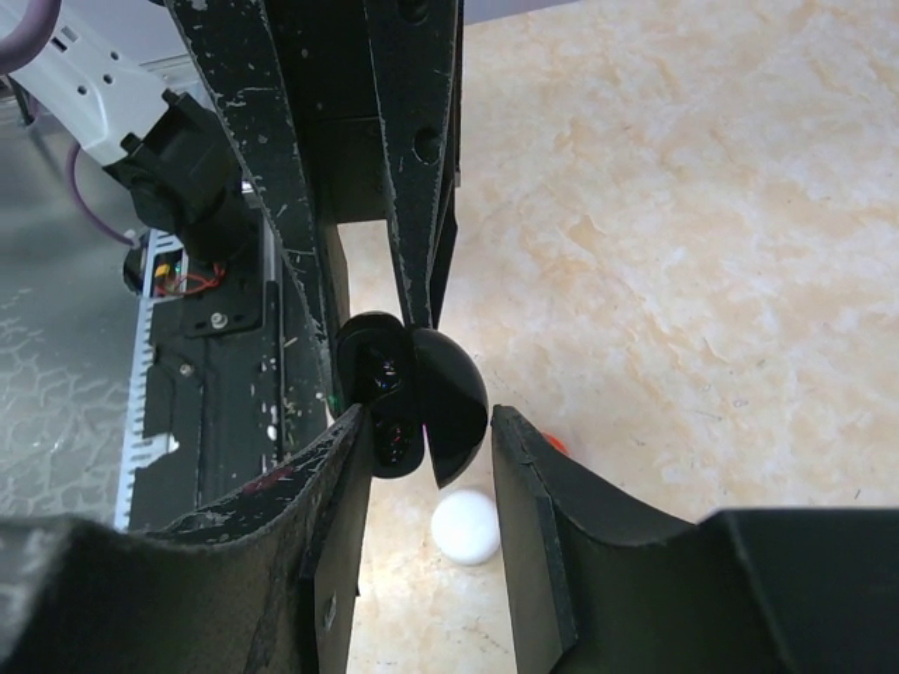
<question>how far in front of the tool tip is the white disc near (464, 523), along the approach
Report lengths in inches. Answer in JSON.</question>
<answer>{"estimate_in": 2.5}</answer>
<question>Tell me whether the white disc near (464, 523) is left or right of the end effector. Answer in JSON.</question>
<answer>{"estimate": "right"}</answer>
